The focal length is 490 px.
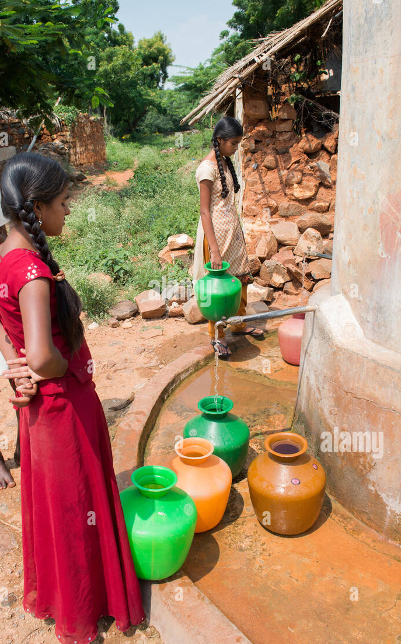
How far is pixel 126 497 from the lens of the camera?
6.95ft

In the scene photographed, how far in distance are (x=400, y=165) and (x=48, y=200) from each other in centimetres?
152

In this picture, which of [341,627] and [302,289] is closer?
[341,627]

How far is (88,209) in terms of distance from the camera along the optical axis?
381 inches

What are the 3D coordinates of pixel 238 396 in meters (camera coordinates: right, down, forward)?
(0.28, 0.56, 3.72)

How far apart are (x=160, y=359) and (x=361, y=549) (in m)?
2.51

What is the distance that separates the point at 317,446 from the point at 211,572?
0.91m

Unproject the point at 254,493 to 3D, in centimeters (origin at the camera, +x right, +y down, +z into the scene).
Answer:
(26, 84, 243)

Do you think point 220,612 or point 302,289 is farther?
point 302,289

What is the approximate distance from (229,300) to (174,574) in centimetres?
216

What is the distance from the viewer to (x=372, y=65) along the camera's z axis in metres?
2.26

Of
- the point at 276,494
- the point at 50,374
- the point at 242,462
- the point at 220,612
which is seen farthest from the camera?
the point at 242,462

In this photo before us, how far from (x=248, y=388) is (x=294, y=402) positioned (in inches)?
15.5

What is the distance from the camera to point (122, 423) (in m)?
3.11

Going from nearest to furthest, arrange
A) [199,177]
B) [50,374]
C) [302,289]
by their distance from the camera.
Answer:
[50,374], [199,177], [302,289]

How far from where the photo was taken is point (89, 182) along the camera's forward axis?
13951 millimetres

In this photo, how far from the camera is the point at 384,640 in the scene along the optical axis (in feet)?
6.43

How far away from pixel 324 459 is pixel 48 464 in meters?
1.57

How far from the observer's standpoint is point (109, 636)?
1999mm

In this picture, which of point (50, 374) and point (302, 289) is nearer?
point (50, 374)

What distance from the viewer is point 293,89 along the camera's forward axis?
20.3 ft

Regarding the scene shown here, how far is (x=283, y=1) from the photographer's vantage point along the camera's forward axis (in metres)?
16.9

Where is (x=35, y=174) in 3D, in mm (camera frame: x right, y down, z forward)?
(-543, -486, 1600)
